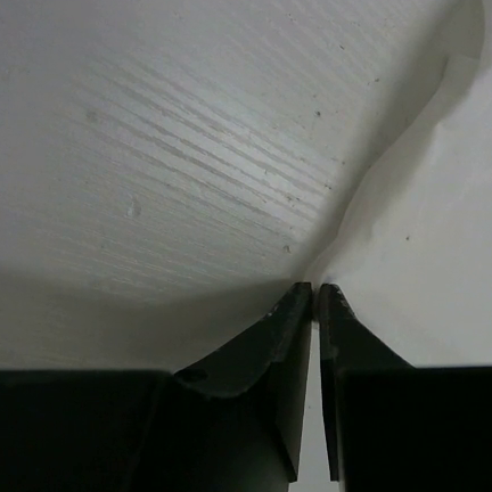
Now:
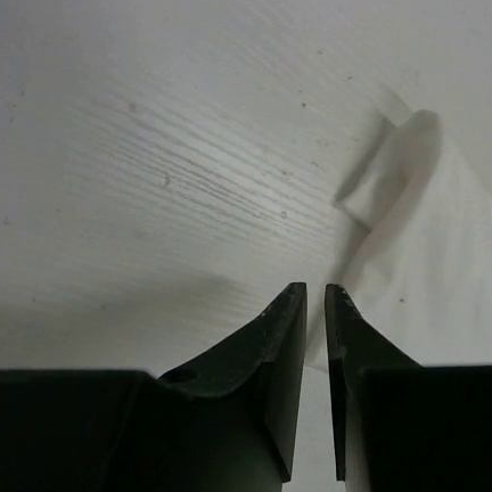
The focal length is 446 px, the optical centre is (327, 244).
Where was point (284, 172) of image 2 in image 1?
[289, 197]
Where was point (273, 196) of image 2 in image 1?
[275, 227]
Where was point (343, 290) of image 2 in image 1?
on the gripper
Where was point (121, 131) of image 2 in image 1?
[74, 147]
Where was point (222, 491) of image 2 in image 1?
on the gripper
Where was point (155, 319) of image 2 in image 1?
hidden
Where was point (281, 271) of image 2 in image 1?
hidden
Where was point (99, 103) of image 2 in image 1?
[43, 109]
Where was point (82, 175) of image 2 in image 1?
[18, 207]
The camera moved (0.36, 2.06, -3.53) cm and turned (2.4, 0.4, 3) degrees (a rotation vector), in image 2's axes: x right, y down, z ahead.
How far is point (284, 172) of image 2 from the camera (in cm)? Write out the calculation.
Match in image 1: (289, 197)
Lens distortion: small
With the camera's turn undone = (289, 197) rotated by (-2.4, -0.4, -3) degrees = (284, 218)
Disparity in y = 218 - 172 = 46 px
Pixels from centre = 218 - 244 = -26 px
Depth = (focal length * move down - pixels from centre * move ahead) / disparity = (446 * 2.06 - (-26) * (-3.53)) / 46 = (918.76 - 91.78) / 46 = 826.98 / 46 = 18.0 cm
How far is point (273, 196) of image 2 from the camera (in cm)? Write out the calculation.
Match in image 1: (275, 227)
Lens distortion: small
With the camera's turn undone = (275, 227) rotated by (-2.4, -0.4, -3) degrees = (272, 249)
Disparity in y = 249 - 196 = 53 px
Pixels from centre = 249 - 244 = 5 px
Depth = (focal length * move down - pixels from centre * move ahead) / disparity = (446 * 2.06 - 5 * (-3.53)) / 53 = (918.76 - (-17.65)) / 53 = 936.41 / 53 = 17.7 cm
